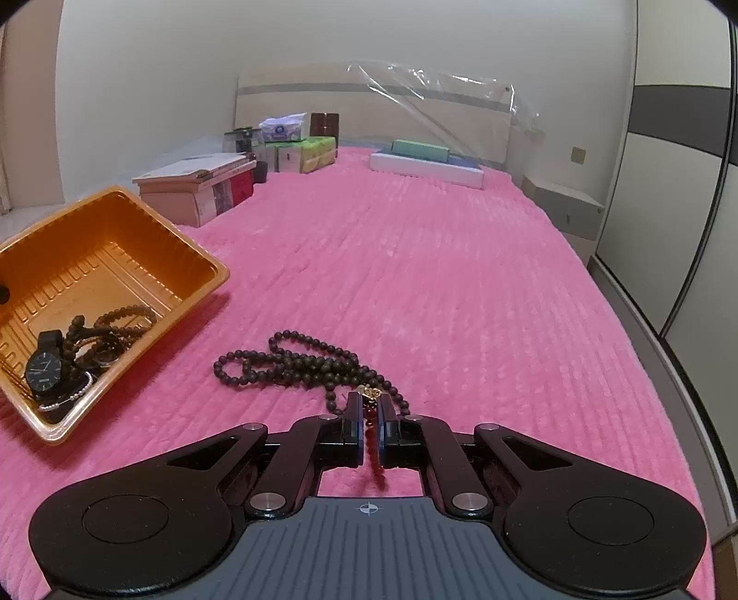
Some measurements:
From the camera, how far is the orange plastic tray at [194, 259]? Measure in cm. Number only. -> 36.0
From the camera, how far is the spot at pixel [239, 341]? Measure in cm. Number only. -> 32.1
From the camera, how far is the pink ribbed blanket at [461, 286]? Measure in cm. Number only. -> 44.2
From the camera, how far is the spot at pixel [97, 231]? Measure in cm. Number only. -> 33.0
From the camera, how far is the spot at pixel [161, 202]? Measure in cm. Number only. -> 55.8
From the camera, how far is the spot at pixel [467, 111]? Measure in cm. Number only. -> 155.2
